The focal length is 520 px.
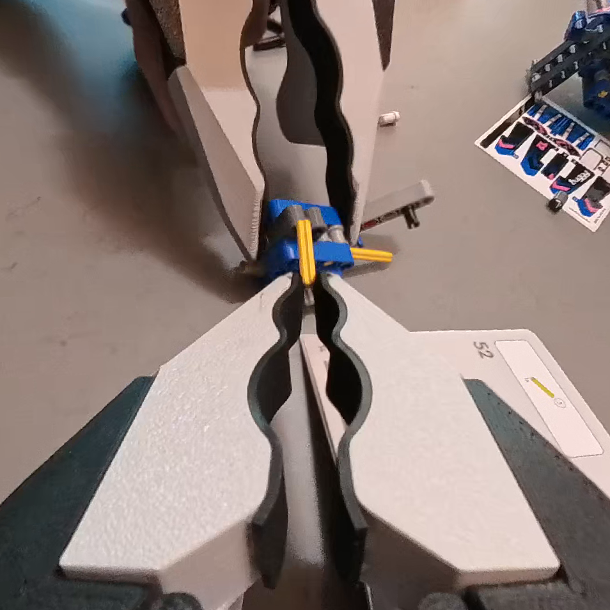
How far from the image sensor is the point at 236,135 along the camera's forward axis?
0.550ft

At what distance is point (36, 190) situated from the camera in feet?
0.66

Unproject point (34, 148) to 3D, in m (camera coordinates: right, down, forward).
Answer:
(-0.110, -0.063, 0.212)

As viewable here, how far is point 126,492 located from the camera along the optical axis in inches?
2.84

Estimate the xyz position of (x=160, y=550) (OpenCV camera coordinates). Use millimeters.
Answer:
(-18, 31, 64)

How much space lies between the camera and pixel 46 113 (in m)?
0.22

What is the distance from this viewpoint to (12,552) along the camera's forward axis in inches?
2.53

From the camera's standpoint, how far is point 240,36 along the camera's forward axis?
0.547 ft

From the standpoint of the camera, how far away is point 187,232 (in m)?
0.21

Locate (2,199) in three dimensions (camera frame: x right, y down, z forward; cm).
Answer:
(-11.3, -3.9, 19.6)

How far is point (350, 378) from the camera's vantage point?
0.10 metres

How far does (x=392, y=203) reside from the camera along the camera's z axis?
0.21 meters
